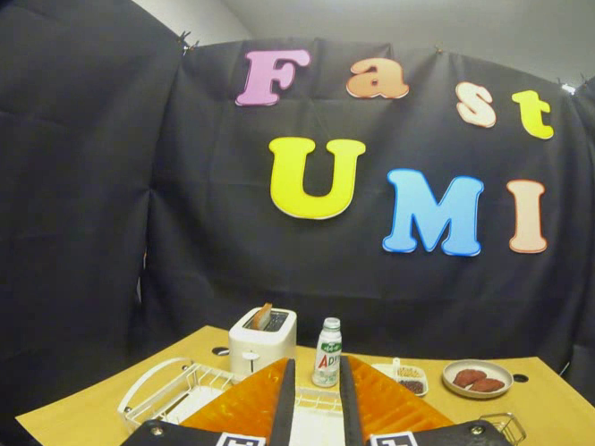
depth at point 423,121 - 20.5in
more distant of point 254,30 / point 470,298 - Point 254,30
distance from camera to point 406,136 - 20.6in
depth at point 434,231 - 19.0in
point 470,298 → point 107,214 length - 26.9in
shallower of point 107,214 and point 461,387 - Point 461,387
